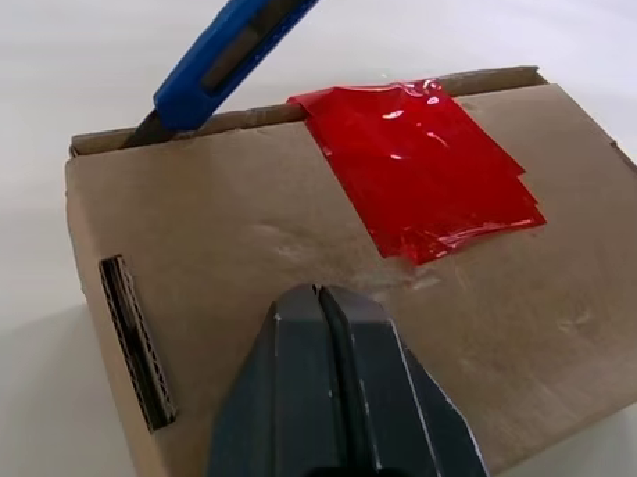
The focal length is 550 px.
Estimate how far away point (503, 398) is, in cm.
10.6
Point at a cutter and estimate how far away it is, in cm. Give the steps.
Location: (239, 36)
Opposite edges: (224, 5), (271, 51)
Size in the image = √((271 − 224)² + (51 − 5)²) = 66 px
True size ≈ 1.4 cm
Distance from the camera = focal length × true size ÷ size in the image = 550 × 1.4 ÷ 66 = 11.7 cm
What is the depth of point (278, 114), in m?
0.137
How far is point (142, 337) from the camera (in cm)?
9.5
